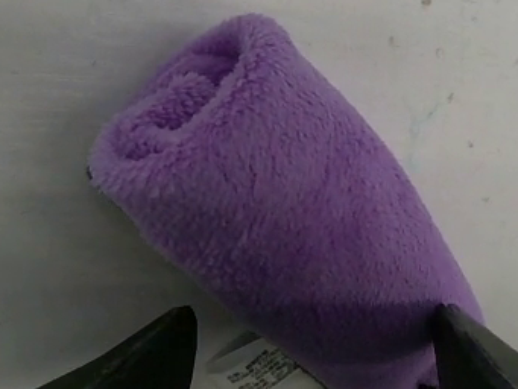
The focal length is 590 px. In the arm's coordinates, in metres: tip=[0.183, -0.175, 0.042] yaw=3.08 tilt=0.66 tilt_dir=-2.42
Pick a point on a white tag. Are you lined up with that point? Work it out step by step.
White tag: pixel (245, 370)
Where the gripper would land if it went straight down: (315, 312)
Error right in the image ≈ -0.008 m
Error up in the image ≈ -0.038 m
Image right, in the arm's axes = (cos(yaw), sin(yaw)) = (cos(3.08), sin(3.08)) = (-0.998, 0.062)
Image up, in the arm's axes = (-sin(yaw), cos(yaw)) = (-0.062, -0.998)
Move = error right * image right + error up * image up = -0.008 * (-0.998, 0.062) + (-0.038) * (-0.062, -0.998) = (0.010, 0.037) m
Goal = tip + move = (0.183, -0.175) + (0.010, 0.037) = (0.193, -0.138) m
Length of the move = sqrt(0.010^2 + 0.037^2) = 0.038 m
Lined up (within 0.02 m)? 0.038 >= 0.02, so no
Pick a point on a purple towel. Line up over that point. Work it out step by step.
Purple towel: pixel (242, 164)
Where the gripper would land if it went straight down: (315, 312)
Error right in the image ≈ -0.021 m
Error up in the image ≈ 0.046 m
Image right, in the arm's axes = (cos(yaw), sin(yaw)) = (cos(3.08), sin(3.08)) = (-0.998, 0.062)
Image up, in the arm's axes = (-sin(yaw), cos(yaw)) = (-0.062, -0.998)
Move = error right * image right + error up * image up = -0.021 * (-0.998, 0.062) + 0.046 * (-0.062, -0.998) = (0.018, -0.047) m
Goal = tip + move = (0.183, -0.175) + (0.018, -0.047) = (0.201, -0.222) m
Length of the move = sqrt(0.018^2 + (-0.047)^2) = 0.050 m
Lined up to begin with (within 0.02 m)? 0.050 >= 0.02, so no
